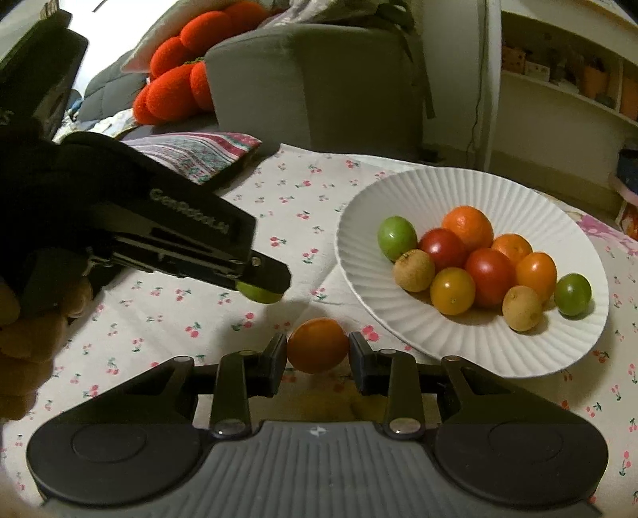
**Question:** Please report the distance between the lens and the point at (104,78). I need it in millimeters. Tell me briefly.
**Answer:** The estimated depth of the point at (104,78) from the camera is 1316 mm.

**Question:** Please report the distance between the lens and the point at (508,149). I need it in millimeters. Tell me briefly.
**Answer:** The estimated depth of the point at (508,149) from the camera is 936 mm.

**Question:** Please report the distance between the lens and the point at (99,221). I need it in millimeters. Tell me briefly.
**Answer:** The estimated depth of the point at (99,221) from the camera is 80 mm.

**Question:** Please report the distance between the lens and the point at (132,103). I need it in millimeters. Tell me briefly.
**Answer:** The estimated depth of the point at (132,103) from the camera is 1202 mm.

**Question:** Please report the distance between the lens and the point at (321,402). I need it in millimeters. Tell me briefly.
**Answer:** The estimated depth of the point at (321,402) from the camera is 161 mm.

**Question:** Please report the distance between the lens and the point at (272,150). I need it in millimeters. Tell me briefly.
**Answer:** The estimated depth of the point at (272,150) from the camera is 418 mm.

